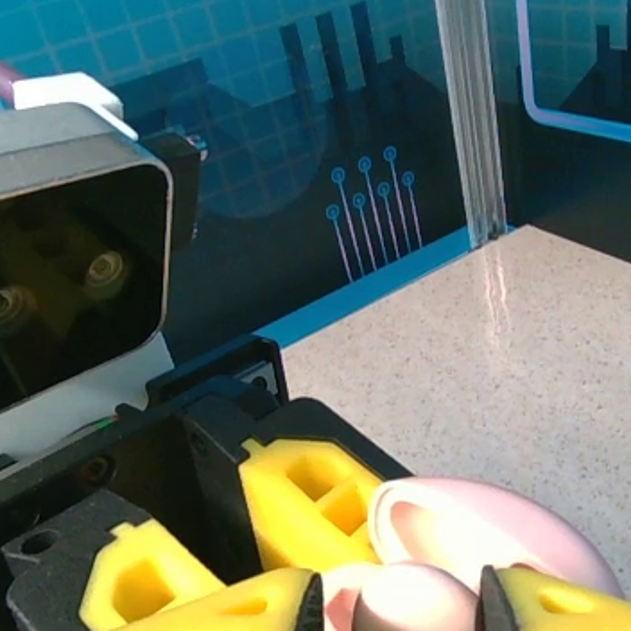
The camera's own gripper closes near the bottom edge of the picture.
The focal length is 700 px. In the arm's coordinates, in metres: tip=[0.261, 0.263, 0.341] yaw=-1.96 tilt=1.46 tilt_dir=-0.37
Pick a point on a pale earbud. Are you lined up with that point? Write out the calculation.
Pale earbud: pixel (414, 613)
Spot straight below the gripper: (402, 603)
Gap right in the picture ~ 0.002 m
Gap up in the picture ~ -0.005 m
Picture right, in the arm's axes = (cos(yaw), sin(yaw)) = (cos(-1.96), sin(-1.96)) = (-0.379, -0.925)
Picture up, in the arm's axes = (-sin(yaw), cos(yaw)) = (0.925, -0.379)
Move = gap right * picture right + gap up * picture up = 0.002 * (-0.379, -0.925) + (-0.005) * (0.925, -0.379) = (-0.005, 0.000) m
Goal = tip + move = (0.261, 0.263) + (-0.005, 0.000) = (0.256, 0.263) m
Length of the move = sqrt((-0.005)**2 + 0.000**2) = 0.005 m
Lined up (within 0.02 m)? 0.005 < 0.02, so yes
